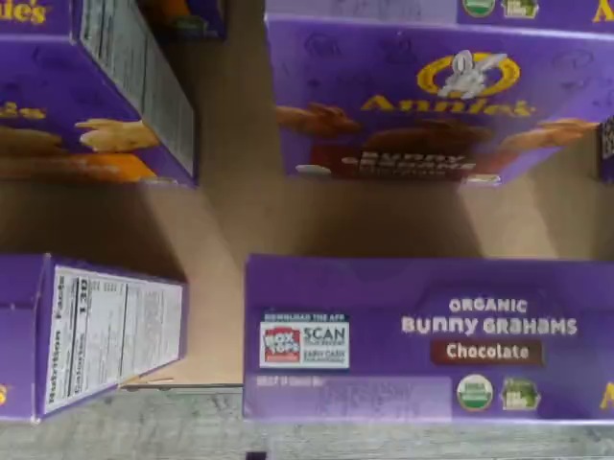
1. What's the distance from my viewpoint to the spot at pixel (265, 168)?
Maybe 0.373 m.
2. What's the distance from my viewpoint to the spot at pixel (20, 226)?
Maybe 0.372 m.
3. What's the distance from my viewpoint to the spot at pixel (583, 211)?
Maybe 0.386 m.
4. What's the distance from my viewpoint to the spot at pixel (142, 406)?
Maybe 0.417 m.
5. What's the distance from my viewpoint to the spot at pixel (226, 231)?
Maybe 0.367 m.
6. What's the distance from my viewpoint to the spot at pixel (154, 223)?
Maybe 0.368 m.
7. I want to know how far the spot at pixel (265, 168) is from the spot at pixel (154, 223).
The distance is about 0.078 m.
